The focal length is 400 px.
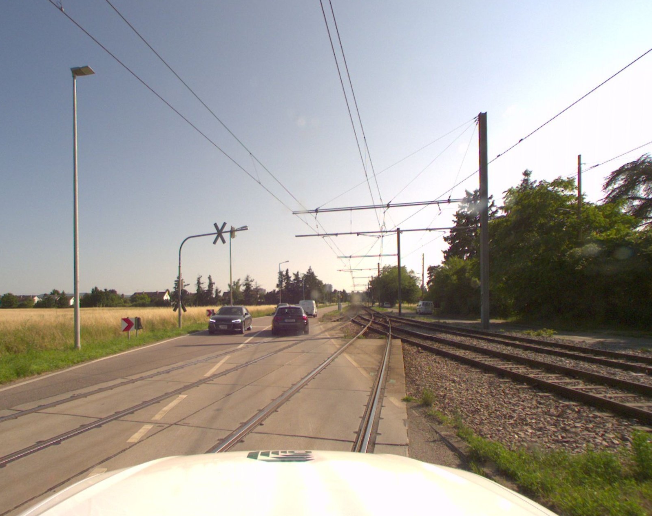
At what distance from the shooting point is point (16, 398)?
5.76 m

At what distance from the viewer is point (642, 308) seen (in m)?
27.3

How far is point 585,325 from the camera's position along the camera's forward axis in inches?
1045

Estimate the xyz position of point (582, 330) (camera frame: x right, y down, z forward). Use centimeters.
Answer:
(1470, 429, 2506)

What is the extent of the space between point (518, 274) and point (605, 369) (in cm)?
2305

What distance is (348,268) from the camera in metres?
51.1

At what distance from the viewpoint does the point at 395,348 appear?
43.3 ft

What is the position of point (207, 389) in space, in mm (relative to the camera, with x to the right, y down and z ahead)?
(-2156, 2318, 6674)

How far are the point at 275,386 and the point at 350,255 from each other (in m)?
44.3

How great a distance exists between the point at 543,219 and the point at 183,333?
80.2ft

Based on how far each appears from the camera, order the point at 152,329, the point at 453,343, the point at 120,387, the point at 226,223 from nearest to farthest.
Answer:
the point at 120,387 < the point at 453,343 < the point at 152,329 < the point at 226,223

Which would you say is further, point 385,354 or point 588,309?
point 588,309

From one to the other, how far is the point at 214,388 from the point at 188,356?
4.69m

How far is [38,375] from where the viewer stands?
7604mm

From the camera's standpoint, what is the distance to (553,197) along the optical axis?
97.8 feet

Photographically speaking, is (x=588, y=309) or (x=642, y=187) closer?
(x=588, y=309)

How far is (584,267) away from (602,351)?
14.2 meters

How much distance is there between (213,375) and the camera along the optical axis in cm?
812

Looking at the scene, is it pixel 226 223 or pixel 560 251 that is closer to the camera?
pixel 226 223

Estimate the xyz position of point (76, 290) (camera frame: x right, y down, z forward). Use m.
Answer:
(-7.67, 0.94, 11.13)

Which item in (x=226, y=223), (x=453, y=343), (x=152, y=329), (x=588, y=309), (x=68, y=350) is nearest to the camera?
(x=68, y=350)

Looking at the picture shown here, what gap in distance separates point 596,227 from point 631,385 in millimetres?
25699

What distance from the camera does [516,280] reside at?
30440 mm
